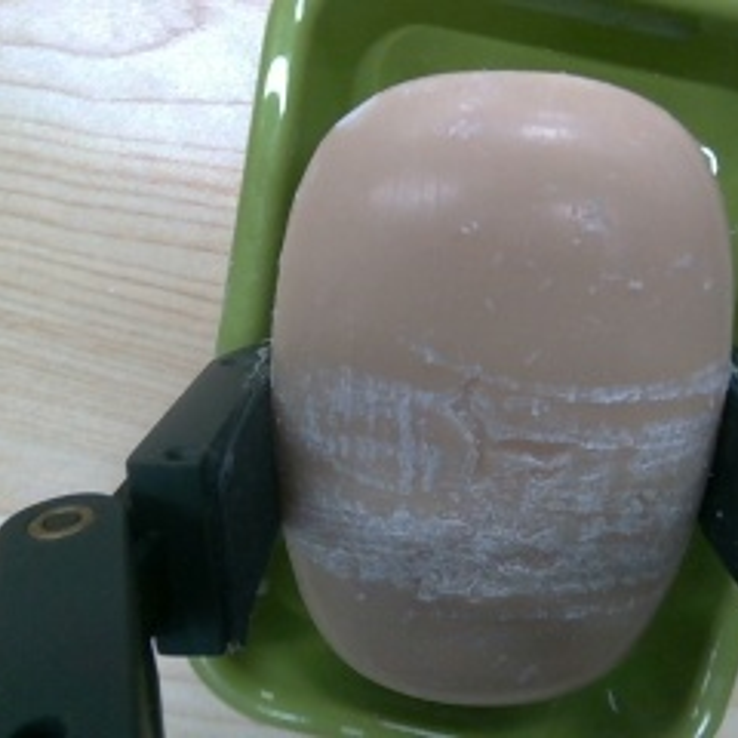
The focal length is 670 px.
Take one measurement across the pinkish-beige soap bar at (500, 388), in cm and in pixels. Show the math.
Physical size ≈ 5.3 cm
Opposite edges: (275, 388), (724, 388)
Size in pixels = 724 - 275 = 449 px
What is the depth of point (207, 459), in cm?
6.5
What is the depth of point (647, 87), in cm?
12.0
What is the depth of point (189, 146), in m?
0.13
